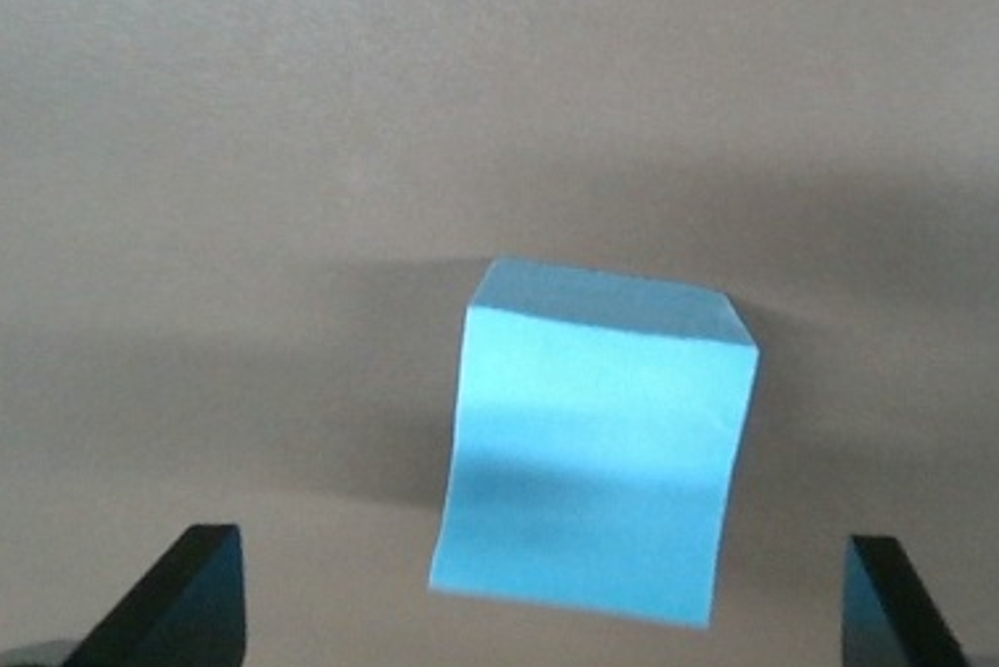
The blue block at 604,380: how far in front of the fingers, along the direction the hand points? 52 mm
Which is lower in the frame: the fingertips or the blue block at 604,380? the fingertips
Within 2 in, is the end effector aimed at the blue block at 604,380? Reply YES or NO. YES
